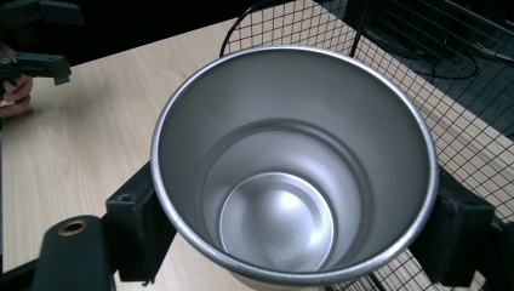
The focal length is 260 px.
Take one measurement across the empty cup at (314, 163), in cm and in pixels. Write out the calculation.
Real size ~ 6.8 cm
Edge pixels: (152, 175), (435, 155)
Apparent size = sqrt((435 - 152)**2 + (175 - 155)**2) = 284 px
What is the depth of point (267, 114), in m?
0.10
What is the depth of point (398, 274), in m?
0.26
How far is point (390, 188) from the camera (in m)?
0.08
